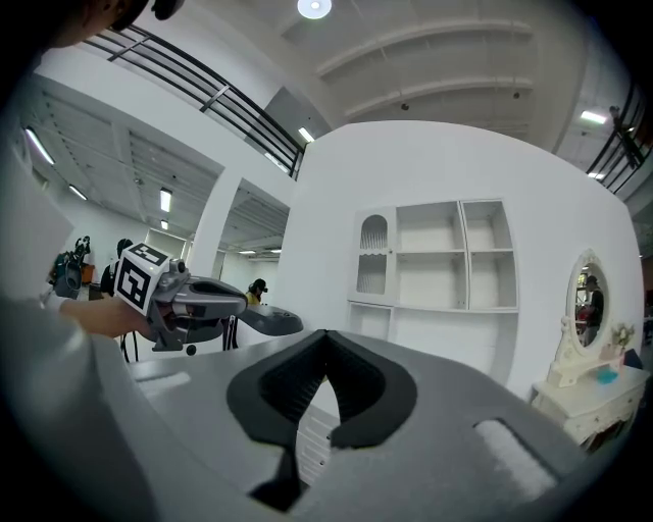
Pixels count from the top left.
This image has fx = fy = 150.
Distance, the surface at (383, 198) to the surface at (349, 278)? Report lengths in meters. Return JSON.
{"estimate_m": 0.8}
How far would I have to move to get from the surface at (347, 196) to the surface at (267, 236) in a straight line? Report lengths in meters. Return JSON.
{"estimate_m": 3.0}
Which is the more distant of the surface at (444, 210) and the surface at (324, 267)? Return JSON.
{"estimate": "surface at (324, 267)"}
